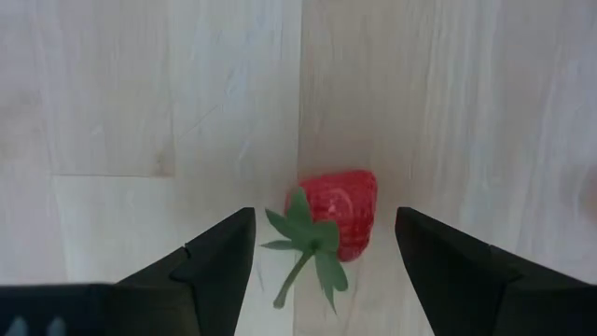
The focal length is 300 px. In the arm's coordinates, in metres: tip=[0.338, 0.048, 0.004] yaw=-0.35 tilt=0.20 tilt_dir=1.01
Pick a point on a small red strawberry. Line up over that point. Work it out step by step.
Small red strawberry: at (340, 210)
Spot straight below the gripper: (328, 223)
Gap right in the picture ≈ 0.003 m
Gap up in the picture ≈ 0.007 m
Picture right, in the arm's axes = (cos(yaw), sin(yaw)) = (cos(-0.35), sin(-0.35)) = (0.939, -0.343)
Picture up, in the arm's axes = (-sin(yaw), cos(yaw)) = (0.343, 0.939)
Move = gap right × picture right + gap up × picture up = 0.003 × (0.939, -0.343) + 0.007 × (0.343, 0.939) = (0.005, 0.006) m
Goal = tip + move = (0.338, 0.048) + (0.005, 0.006) = (0.343, 0.054) m
Distance to move = √(0.005² + 0.006²) = 0.008 m
Lined up to begin with (within 0.02 m)? 0.008 < 0.02, so yes
